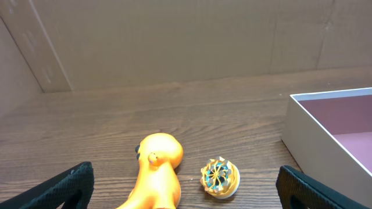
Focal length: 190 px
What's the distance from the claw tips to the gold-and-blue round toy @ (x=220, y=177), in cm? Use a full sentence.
The distance separating the gold-and-blue round toy @ (x=220, y=177) from the fingertips is 17.0 centimetres.

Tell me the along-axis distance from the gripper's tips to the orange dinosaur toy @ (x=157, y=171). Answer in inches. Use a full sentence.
The orange dinosaur toy @ (x=157, y=171) lies ahead of the gripper tips, along the gripper axis, by 3.8 inches.

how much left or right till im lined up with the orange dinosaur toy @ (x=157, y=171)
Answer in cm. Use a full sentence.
The lateral offset of the orange dinosaur toy @ (x=157, y=171) from the gripper fingertips is 3.4 centimetres to the left.

